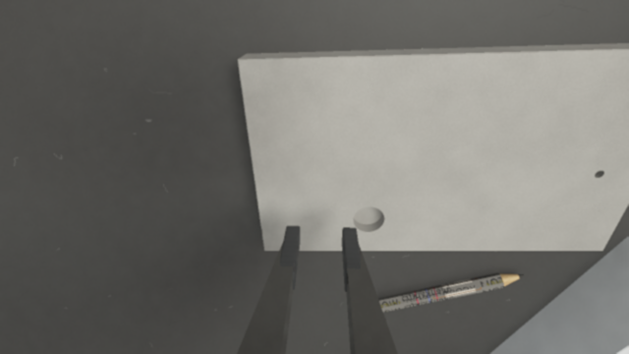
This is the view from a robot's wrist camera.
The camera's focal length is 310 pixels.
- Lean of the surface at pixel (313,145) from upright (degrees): 90
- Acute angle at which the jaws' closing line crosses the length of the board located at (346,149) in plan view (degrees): 2
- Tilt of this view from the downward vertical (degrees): 29
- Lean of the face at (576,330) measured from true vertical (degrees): 0
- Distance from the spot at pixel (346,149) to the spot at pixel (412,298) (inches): 5
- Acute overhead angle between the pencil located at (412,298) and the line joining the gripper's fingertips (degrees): 21
